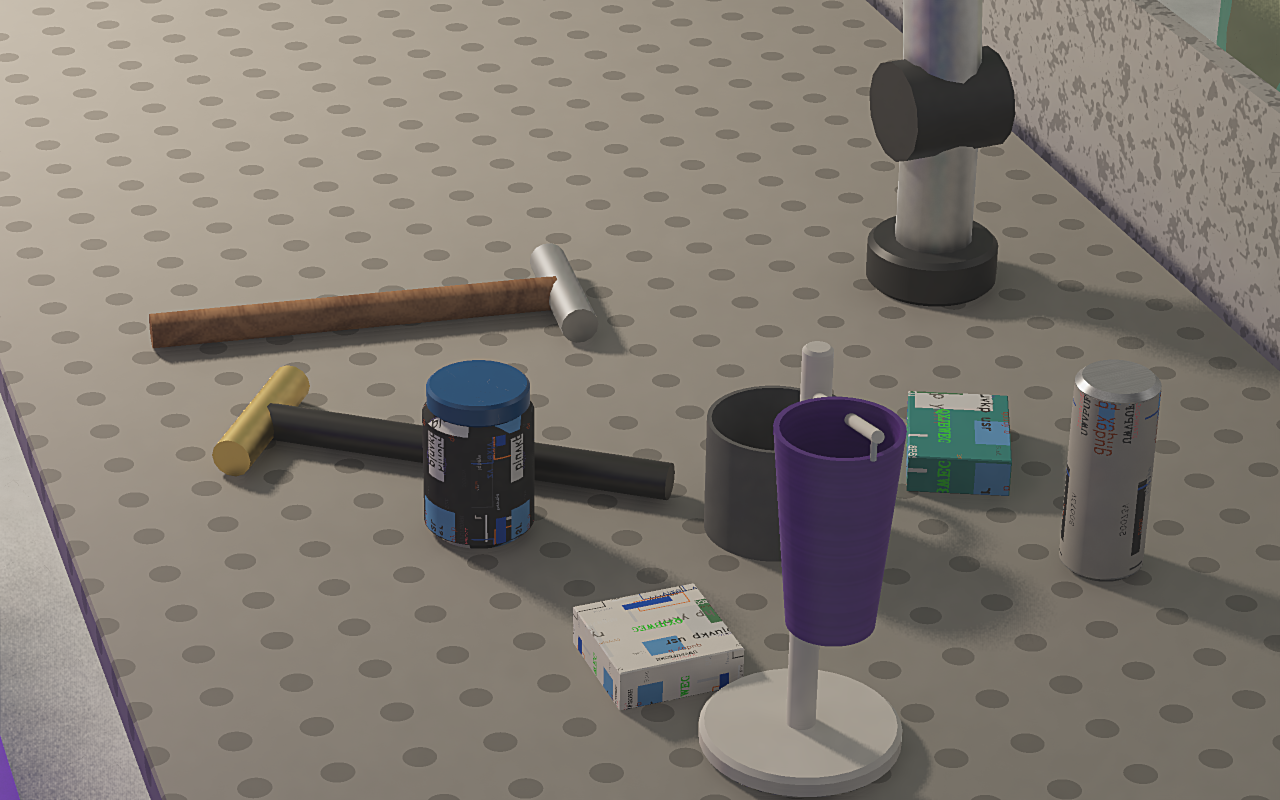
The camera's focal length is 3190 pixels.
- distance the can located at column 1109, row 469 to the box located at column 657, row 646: 0.31 meters
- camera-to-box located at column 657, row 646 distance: 1.88 meters
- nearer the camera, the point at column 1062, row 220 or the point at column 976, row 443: The point at column 976, row 443
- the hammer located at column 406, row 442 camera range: 2.11 meters
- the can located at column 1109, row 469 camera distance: 1.96 meters
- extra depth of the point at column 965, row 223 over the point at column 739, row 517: 0.32 meters
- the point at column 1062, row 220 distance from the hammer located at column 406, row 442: 0.63 meters
